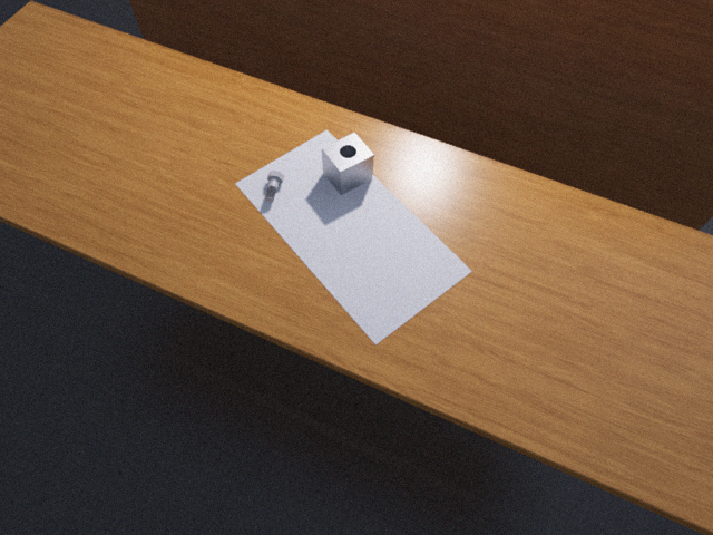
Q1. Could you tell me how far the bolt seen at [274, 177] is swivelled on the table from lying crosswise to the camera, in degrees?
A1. about 80 deg

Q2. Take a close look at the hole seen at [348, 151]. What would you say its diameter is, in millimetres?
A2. about 36 millimeters

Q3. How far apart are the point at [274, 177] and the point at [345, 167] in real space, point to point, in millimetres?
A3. about 160 millimeters

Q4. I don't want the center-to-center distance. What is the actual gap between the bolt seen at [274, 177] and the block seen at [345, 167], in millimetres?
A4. about 83 millimeters

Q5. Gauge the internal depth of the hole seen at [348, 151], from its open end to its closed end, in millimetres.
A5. about 28 millimeters

